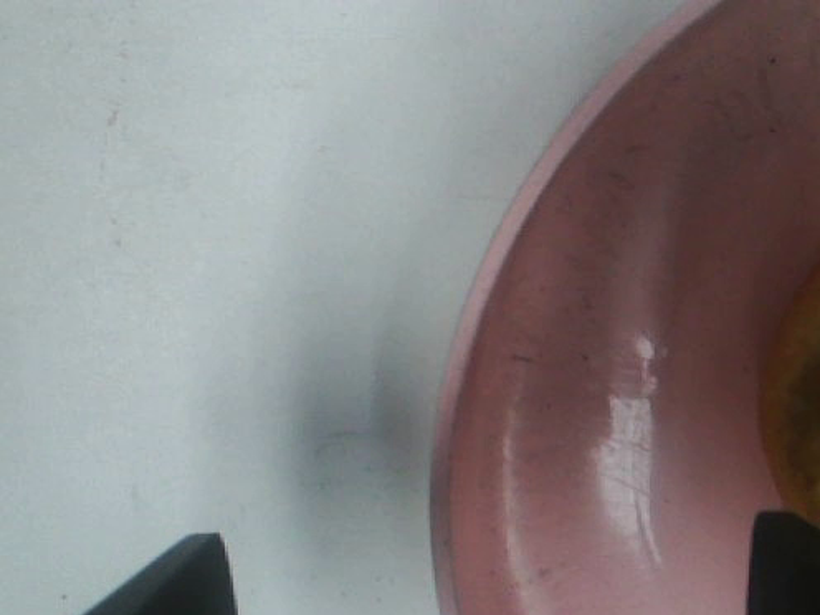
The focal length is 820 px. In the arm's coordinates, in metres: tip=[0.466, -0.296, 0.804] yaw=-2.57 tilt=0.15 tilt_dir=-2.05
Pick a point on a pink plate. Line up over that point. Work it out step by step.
Pink plate: pixel (610, 498)
Going straight down, the gripper lands at: (448, 477)
Offset right in the image ~ 0.031 m
Offset up in the image ~ -0.004 m
Image right, in the arm's axes = (cos(yaw), sin(yaw)) = (cos(-2.57), sin(-2.57)) = (-0.841, -0.541)
Image up, in the arm's axes = (-sin(yaw), cos(yaw)) = (0.541, -0.841)
Move = offset right * image right + offset up * image up = 0.031 * (-0.841, -0.541) + (-0.004) * (0.541, -0.841) = (-0.028, -0.013) m
Goal = tip + move = (0.466, -0.296) + (-0.028, -0.013) = (0.438, -0.309) m
Distance to move = sqrt((-0.028)**2 + (-0.013)**2) = 0.031 m
Lined up already (within 0.02 m)? 0.031 >= 0.02, so no
